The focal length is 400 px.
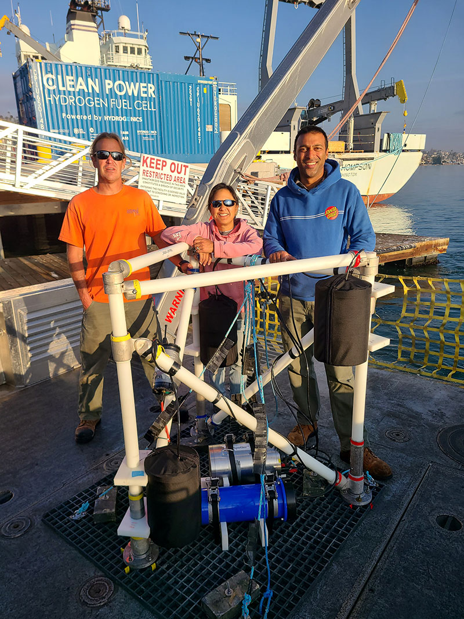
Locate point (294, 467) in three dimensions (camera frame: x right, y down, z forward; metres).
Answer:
(0.48, 1.23, 3.12)

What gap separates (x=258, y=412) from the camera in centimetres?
243

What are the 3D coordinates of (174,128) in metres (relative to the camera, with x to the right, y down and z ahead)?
(-3.91, -12.27, 27.34)

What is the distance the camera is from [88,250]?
344 centimetres

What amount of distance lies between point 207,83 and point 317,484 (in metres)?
29.8

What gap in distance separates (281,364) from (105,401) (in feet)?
7.47

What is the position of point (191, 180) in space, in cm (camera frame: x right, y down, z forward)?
(-142, -453, 1420)

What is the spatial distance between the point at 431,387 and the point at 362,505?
6.71 feet

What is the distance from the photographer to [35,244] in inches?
660

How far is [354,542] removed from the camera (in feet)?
8.03

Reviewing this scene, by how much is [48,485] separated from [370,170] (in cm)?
4153

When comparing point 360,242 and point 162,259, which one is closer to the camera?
point 162,259

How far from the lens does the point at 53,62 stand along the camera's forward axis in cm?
2259

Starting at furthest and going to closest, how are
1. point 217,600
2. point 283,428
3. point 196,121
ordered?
point 196,121 > point 283,428 > point 217,600

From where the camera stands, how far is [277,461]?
9.12ft

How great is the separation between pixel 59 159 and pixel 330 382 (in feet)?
30.8

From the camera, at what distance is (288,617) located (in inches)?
78.5

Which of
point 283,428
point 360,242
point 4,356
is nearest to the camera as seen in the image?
point 360,242

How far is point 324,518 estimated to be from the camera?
104 inches

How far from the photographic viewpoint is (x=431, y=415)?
3.79 meters

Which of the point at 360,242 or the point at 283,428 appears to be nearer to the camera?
the point at 360,242

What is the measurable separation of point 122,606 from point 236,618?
599mm

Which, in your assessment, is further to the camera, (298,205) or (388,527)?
(298,205)
